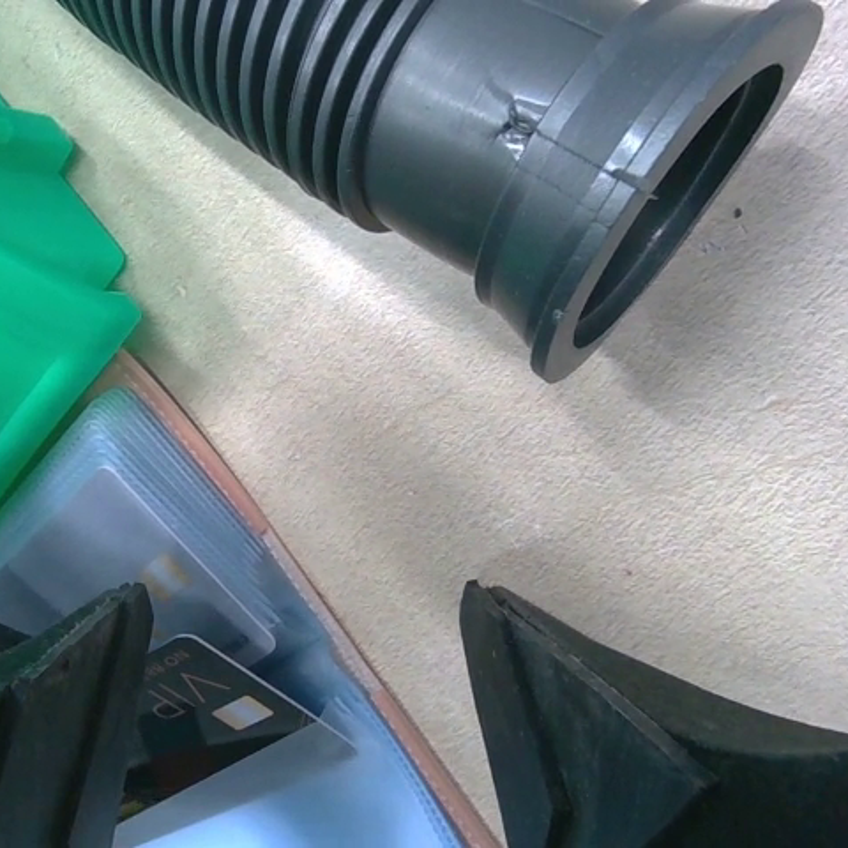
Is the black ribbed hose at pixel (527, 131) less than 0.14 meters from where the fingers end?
yes

